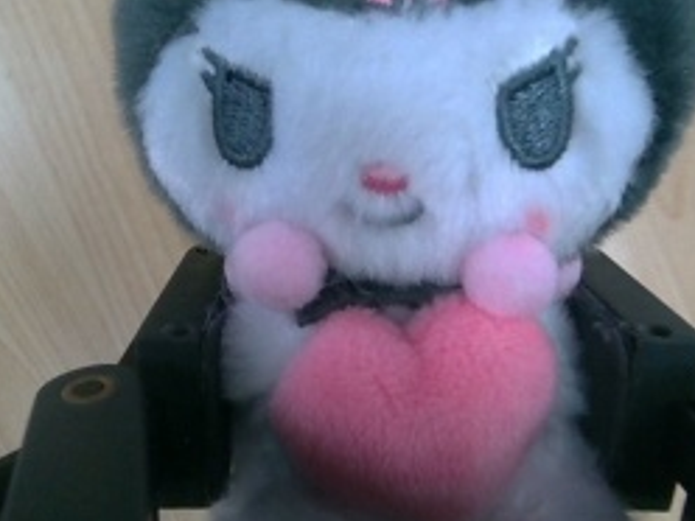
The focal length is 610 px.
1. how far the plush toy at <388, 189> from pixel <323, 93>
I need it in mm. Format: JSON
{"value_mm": 12}
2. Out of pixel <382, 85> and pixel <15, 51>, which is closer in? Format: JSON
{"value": "pixel <382, 85>"}
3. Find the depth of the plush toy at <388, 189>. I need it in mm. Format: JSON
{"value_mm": 68}
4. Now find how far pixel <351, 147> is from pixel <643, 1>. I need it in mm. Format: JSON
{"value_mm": 34}
